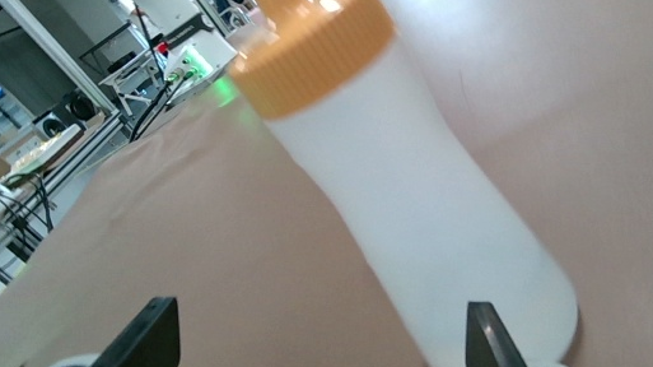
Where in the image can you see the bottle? (395,195)
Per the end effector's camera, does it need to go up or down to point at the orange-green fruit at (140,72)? I can't spot any orange-green fruit.
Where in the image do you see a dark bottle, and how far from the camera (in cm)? I can't see the dark bottle here.
